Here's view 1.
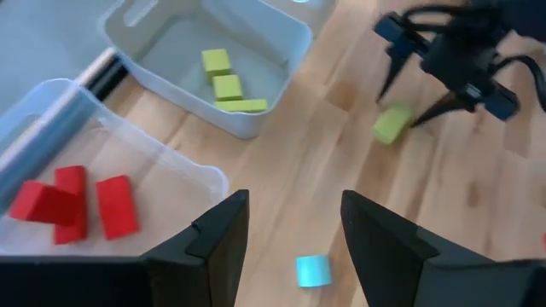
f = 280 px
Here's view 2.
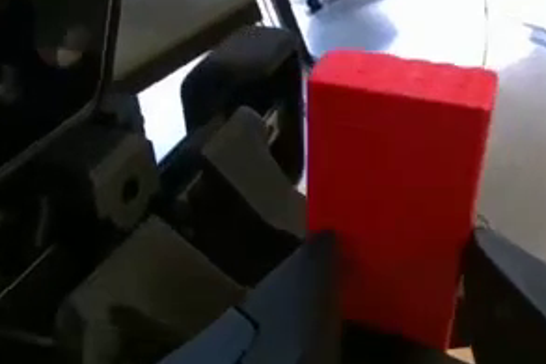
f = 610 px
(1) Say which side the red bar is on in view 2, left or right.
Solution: right
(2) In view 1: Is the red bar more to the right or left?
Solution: left
